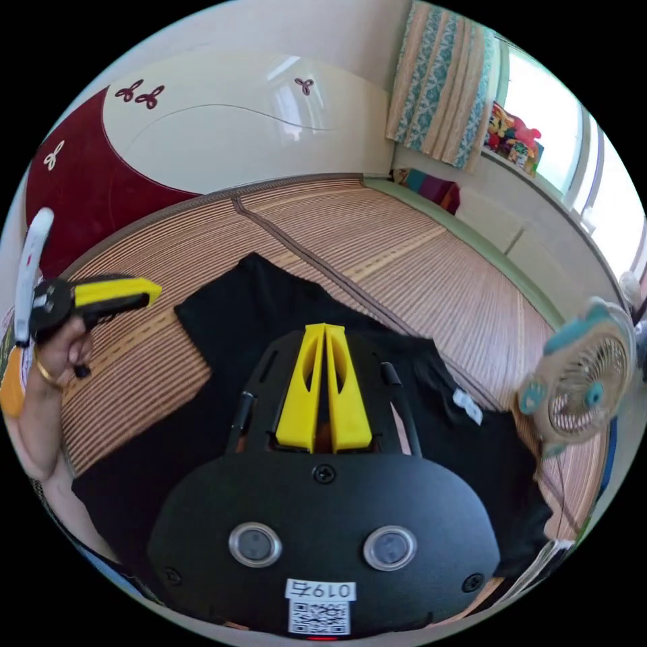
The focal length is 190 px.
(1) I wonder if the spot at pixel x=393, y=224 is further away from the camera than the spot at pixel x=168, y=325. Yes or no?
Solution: Yes
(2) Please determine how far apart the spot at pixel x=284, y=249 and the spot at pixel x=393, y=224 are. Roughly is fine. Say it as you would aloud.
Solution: Forty-nine centimetres
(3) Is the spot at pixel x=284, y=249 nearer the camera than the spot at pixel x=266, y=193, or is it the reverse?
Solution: The spot at pixel x=284, y=249
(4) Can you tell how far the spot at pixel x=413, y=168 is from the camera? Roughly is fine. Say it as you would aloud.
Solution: One hundred three centimetres
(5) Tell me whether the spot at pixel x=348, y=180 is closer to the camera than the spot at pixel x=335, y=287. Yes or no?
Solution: No
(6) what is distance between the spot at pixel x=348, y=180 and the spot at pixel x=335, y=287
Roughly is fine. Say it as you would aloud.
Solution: Ninety-seven centimetres
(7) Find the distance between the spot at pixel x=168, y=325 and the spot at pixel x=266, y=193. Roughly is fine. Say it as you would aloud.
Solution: Seventy-one centimetres
